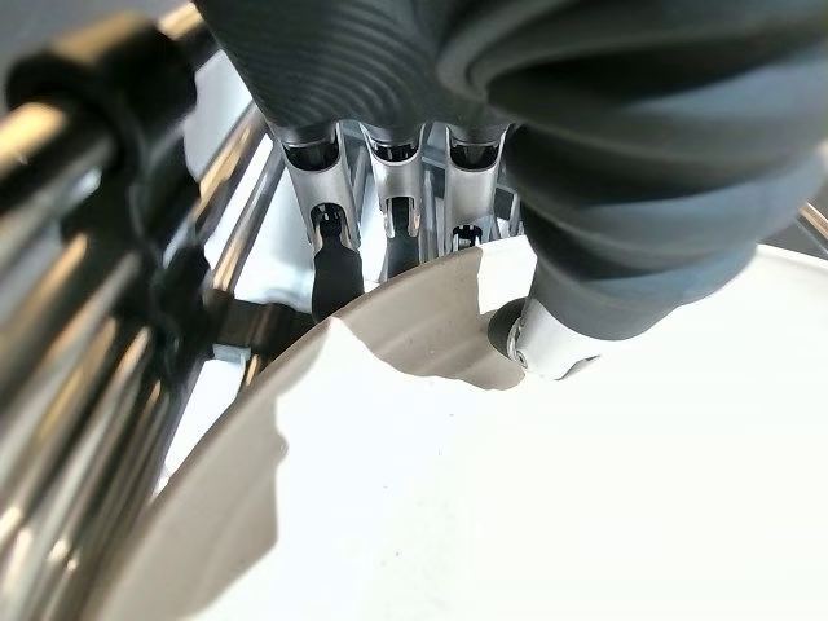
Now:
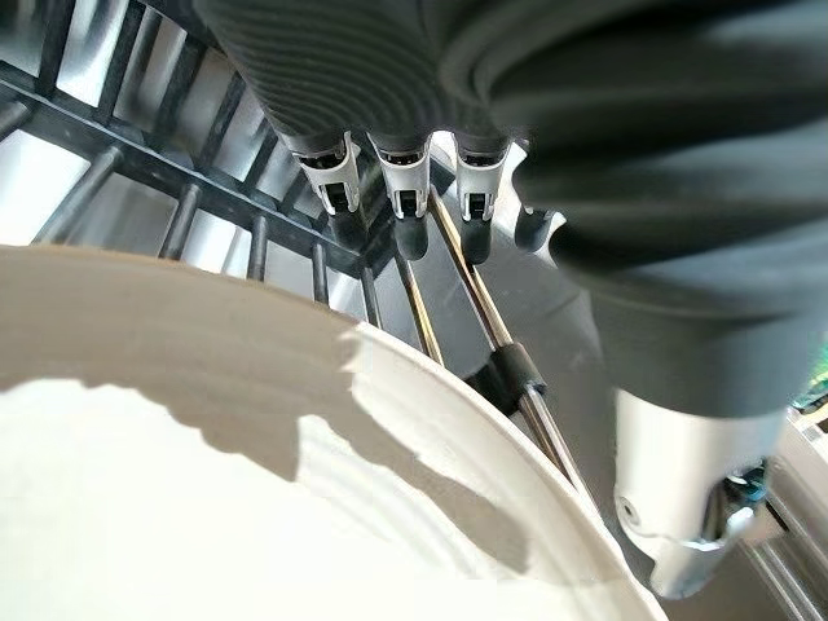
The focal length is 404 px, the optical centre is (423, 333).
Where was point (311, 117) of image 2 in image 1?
on the gripper
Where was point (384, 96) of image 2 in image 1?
on the gripper
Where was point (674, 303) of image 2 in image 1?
on the gripper
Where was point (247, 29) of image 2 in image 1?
on the gripper
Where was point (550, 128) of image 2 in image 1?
on the gripper
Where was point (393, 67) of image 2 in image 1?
on the gripper
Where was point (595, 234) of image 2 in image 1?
on the gripper
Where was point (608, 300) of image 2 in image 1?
on the gripper
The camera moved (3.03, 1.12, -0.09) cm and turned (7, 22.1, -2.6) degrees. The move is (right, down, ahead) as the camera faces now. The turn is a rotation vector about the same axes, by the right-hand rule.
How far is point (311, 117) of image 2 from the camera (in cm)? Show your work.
Match in image 1: it moves with the camera, so can't triangulate
Depth ≈ 9.0 cm
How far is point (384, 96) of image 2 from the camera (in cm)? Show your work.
Match in image 1: it moves with the camera, so can't triangulate
Depth ≈ 7.7 cm
